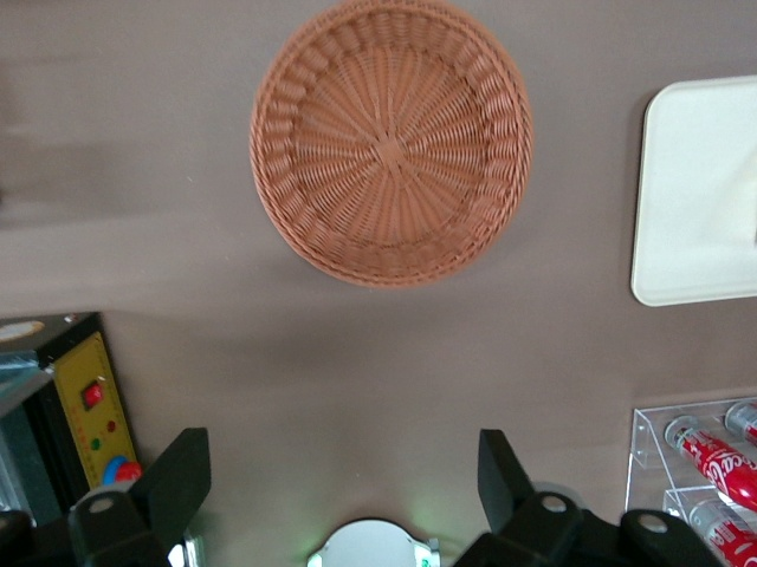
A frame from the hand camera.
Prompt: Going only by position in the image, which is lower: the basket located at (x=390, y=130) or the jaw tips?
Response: The jaw tips.

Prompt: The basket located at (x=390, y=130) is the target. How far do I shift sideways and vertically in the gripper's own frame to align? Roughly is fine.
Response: Right 0.02 m; up 0.17 m.

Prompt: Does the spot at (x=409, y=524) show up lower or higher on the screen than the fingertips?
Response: Lower.

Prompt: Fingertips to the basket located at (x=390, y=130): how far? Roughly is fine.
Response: About 0.41 m.

